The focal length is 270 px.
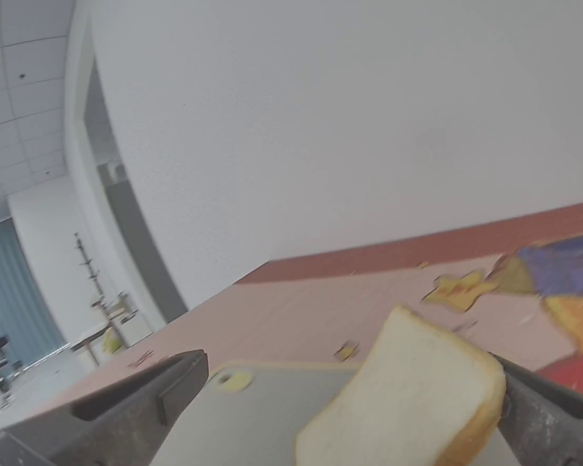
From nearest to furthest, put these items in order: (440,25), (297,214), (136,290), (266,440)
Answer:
(266,440), (440,25), (297,214), (136,290)

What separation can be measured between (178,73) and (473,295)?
0.822m

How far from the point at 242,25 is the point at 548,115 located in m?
0.545

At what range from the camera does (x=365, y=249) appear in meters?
0.448

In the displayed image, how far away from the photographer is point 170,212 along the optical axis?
3.289ft

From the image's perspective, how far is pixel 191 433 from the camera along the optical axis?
18.0 cm

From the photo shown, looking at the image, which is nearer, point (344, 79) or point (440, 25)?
point (440, 25)

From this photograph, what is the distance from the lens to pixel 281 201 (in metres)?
0.569

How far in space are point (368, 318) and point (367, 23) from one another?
0.388m

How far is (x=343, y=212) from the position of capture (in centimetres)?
47.2

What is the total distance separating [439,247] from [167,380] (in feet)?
1.080

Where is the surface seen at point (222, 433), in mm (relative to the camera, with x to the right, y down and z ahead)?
(-53, 142, 170)

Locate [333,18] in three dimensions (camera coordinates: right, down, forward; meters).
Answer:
(0.053, -0.329, 0.344)

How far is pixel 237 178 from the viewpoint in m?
0.645

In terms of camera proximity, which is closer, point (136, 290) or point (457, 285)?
point (457, 285)

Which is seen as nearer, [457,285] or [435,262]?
[457,285]

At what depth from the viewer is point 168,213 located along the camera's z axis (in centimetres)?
102.5

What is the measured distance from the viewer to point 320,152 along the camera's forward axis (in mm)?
458

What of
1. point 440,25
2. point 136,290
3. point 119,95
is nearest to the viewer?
point 440,25

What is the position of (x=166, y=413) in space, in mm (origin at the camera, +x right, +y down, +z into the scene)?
(-41, 56, 74)

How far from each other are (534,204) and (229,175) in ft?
2.025

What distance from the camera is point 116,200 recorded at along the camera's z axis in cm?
242.3

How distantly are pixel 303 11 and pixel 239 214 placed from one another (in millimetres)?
473
